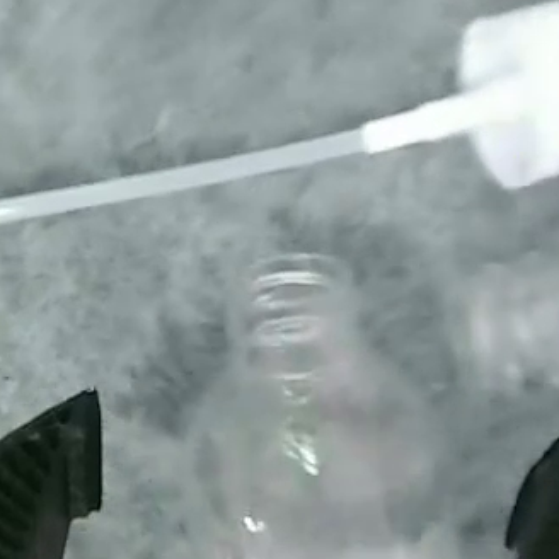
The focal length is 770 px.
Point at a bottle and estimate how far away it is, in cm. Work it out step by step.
Position in the image: (336, 549)
Endpoints: (208, 499), (439, 469)
Size in the image = √((439 - 208)² + (499 - 469)²) = 233 px
True size ≈ 4.3 cm
Distance = focal length · true size / size in the image = 770 · 4.3 / 233 = 14.2 cm
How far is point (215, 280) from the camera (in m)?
0.129
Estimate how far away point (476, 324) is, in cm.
13.2
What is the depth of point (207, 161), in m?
0.121
